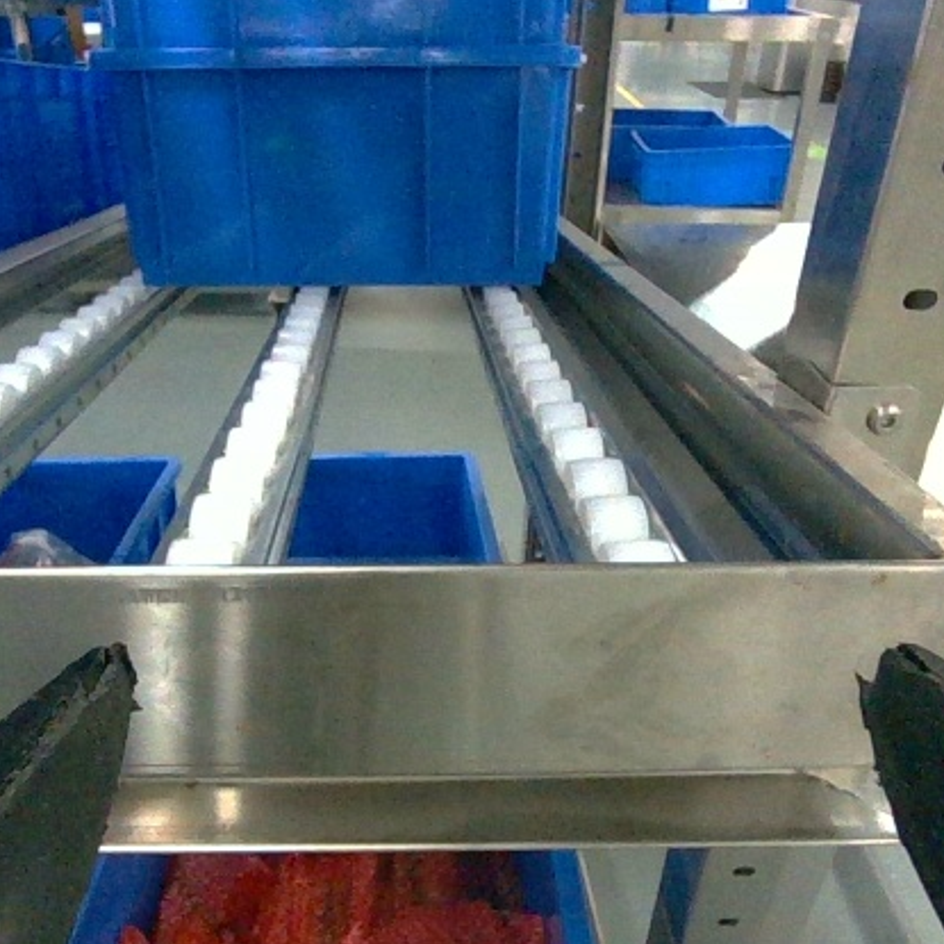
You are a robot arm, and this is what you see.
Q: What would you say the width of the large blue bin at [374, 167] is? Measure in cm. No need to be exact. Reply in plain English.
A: Side to side, the width of the large blue bin at [374, 167] is about 16cm.
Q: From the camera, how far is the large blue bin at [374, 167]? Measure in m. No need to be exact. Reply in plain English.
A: Relative to the camera, the large blue bin at [374, 167] sits at a depth of 0.66m.
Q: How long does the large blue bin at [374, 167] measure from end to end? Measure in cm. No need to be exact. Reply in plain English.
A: Lengthwise, the large blue bin at [374, 167] comes in at around 32cm.
